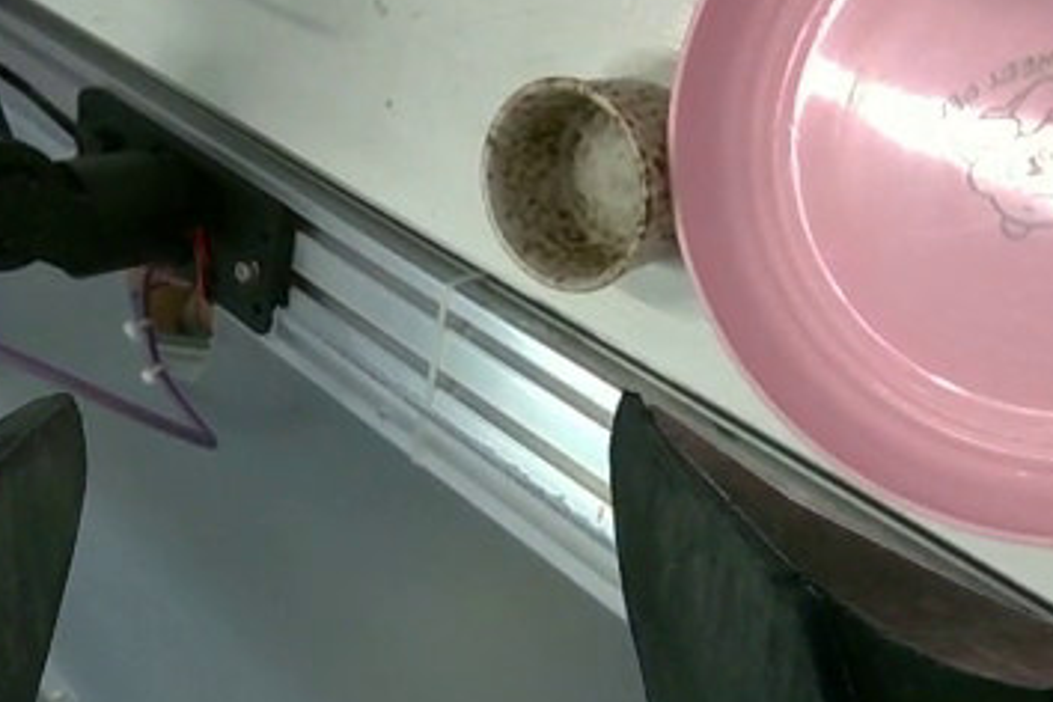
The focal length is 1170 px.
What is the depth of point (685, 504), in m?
0.11
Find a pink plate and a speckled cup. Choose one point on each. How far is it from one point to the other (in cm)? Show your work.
Pink plate: at (992, 120), depth ≈ 31.7 cm
Speckled cup: at (575, 165), depth ≈ 42.5 cm
Gap in the image plane ≈ 9.6 cm
Depth gap = 42.5 - 31.7 = 10.8 cm
Total distance = √(gap in the image plane² + depth gap²) = √(9.6² + 10.8²) = 14.4 cm
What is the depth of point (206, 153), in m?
0.60
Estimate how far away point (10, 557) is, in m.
0.12
